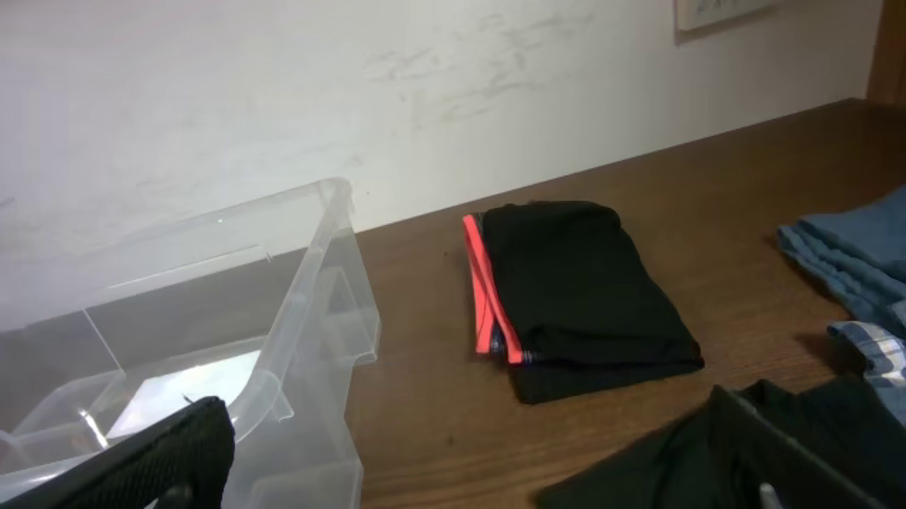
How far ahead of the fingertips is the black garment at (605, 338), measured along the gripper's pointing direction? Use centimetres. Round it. The black garment at (605, 338): 18 centimetres.
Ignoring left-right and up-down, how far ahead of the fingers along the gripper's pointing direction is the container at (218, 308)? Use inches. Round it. Still 12 inches.
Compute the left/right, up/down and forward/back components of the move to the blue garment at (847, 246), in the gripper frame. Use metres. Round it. Using the gripper's own axes, the move from the fingertips to the blue garment at (847, 246) is 0.29 metres to the right, 0.06 metres down and 0.23 metres forward.
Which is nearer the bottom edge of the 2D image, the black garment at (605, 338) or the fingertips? The fingertips are nearer the bottom of the 2D image than the black garment at (605, 338).
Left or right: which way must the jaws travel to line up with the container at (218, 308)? Left for the container at (218, 308).
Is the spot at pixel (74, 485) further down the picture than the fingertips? Yes.
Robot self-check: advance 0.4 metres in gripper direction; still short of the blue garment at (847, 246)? No.
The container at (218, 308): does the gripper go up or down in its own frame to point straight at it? In the gripper frame, pointing straight at the container at (218, 308) requires the gripper to move down.
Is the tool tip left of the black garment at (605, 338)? Yes.
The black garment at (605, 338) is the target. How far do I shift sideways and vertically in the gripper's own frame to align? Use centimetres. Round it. Shift 10 centimetres to the right and 11 centimetres down.
